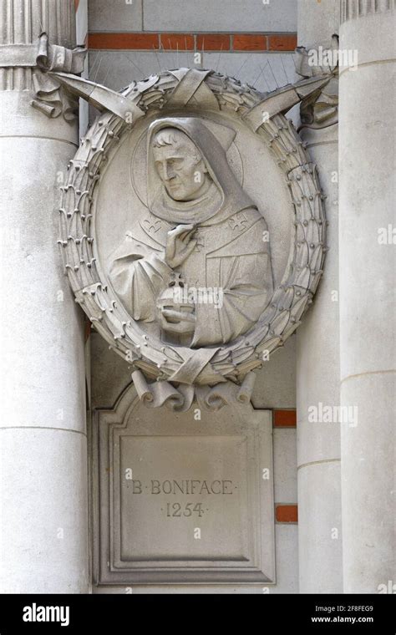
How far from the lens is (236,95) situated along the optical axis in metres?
10.7

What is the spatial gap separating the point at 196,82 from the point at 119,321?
1280mm

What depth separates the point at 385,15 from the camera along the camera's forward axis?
33.0ft

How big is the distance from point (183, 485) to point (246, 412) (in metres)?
0.51

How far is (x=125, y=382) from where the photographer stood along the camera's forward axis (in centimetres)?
1117

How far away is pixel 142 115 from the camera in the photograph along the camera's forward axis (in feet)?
35.2

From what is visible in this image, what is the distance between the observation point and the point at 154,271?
10.6m

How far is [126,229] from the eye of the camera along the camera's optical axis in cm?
1077

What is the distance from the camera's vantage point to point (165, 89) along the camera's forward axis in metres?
10.7

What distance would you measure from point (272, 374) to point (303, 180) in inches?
44.3

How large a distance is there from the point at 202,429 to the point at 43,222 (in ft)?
4.62

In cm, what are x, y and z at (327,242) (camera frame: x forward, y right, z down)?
(1073, 66, -38)

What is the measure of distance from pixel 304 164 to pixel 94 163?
1.06 m

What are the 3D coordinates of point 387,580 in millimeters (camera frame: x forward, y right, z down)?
(9523, 853, 1184)

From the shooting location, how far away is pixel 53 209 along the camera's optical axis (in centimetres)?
1067

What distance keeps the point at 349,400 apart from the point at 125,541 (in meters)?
1.78

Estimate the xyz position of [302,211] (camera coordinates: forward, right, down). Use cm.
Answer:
(1072, 53, -54)

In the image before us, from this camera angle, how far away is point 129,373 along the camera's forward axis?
11203mm
